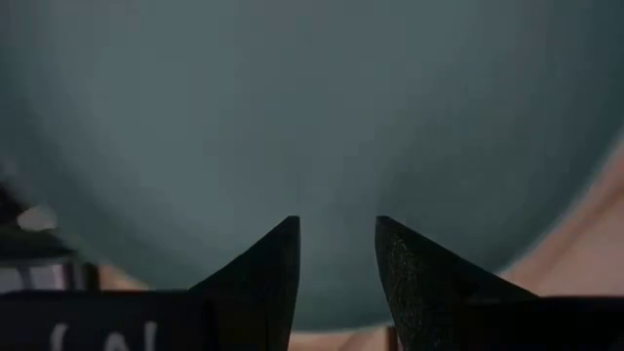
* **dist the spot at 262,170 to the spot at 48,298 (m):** 0.104
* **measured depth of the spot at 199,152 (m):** 0.136
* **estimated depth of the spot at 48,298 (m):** 0.036
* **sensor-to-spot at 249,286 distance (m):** 0.061
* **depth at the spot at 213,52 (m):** 0.118
